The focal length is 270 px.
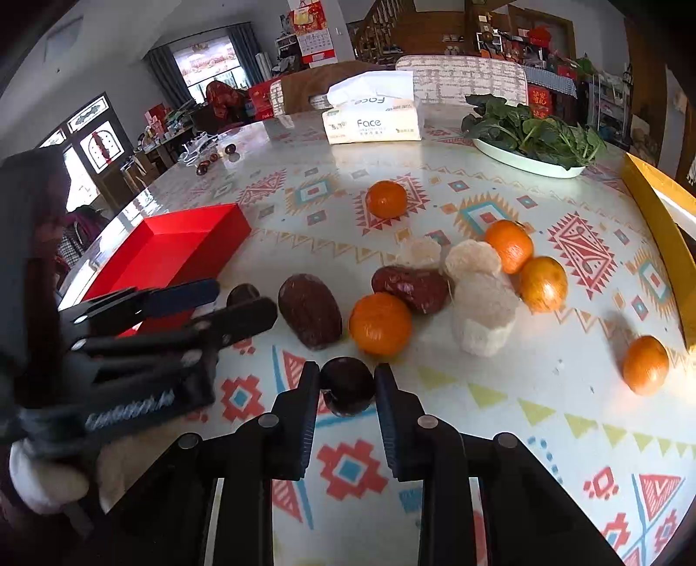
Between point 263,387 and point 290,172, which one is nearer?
point 263,387

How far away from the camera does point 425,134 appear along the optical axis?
0.33 meters

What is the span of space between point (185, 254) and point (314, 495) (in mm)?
273

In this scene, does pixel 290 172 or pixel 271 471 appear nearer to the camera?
pixel 271 471

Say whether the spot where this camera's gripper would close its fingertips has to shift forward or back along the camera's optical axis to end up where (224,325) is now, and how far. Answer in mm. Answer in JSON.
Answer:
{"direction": "back", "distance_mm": 18}

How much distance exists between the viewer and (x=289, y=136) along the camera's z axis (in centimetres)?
46.3

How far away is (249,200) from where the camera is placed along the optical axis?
0.31 meters

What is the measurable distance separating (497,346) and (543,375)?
3.8 cm

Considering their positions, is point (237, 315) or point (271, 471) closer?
point (271, 471)

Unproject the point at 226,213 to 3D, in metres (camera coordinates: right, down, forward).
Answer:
(-0.110, -0.082, 0.225)

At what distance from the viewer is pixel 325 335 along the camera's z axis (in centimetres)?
14.0

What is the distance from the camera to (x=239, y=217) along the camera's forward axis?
240 mm

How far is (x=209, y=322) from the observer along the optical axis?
0.343ft

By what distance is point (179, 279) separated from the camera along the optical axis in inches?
7.41

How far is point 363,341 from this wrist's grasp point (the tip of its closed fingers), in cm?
1.9

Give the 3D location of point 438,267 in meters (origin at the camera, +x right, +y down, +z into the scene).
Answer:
(0.059, -0.020, 0.157)

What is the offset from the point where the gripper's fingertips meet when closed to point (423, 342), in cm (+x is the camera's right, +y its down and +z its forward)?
(4.4, -1.3, 1.4)

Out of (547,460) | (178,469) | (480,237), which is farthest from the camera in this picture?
(480,237)

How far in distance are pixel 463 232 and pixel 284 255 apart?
14.6cm

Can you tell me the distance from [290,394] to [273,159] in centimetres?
41.2

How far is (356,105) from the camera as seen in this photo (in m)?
0.31

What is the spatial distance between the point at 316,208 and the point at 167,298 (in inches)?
6.48

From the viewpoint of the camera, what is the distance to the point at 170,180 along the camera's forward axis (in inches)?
22.41

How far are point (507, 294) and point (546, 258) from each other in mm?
42

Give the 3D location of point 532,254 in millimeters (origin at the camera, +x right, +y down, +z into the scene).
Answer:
(115, -28, 132)

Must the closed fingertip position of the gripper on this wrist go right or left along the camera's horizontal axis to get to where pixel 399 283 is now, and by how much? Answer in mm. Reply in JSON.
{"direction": "right", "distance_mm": 29}

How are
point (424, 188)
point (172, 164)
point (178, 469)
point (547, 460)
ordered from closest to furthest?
1. point (178, 469)
2. point (547, 460)
3. point (424, 188)
4. point (172, 164)
